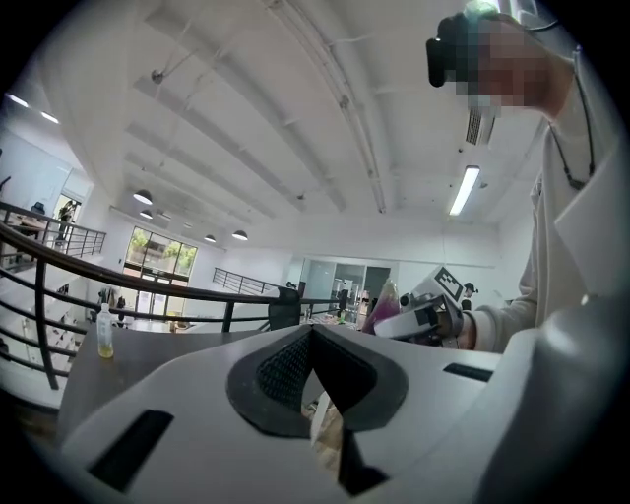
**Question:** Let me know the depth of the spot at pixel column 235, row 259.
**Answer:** 6.47 m

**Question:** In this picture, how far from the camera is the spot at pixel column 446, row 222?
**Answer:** 2.77 m

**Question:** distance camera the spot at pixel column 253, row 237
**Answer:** 6.30 m

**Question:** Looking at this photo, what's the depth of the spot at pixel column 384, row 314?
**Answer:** 0.19 m

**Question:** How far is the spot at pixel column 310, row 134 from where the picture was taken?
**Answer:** 2.26 m

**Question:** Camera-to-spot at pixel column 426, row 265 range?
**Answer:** 2.90 m

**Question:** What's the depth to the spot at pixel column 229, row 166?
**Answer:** 3.38 m

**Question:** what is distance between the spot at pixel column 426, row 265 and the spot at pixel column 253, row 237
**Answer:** 6.32 m

